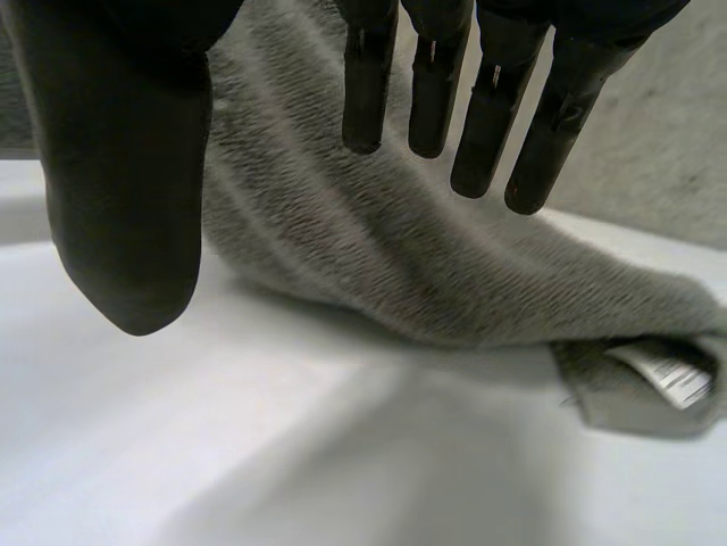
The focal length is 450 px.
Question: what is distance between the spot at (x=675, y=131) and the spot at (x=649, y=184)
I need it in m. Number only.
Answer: 0.068

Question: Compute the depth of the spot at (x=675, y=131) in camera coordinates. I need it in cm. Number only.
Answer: 54.1

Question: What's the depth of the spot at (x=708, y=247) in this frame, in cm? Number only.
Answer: 55.0

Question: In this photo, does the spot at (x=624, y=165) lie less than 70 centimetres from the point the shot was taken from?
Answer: Yes

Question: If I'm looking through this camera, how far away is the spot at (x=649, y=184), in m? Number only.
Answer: 0.571

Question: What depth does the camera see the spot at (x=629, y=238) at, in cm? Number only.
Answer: 56.0

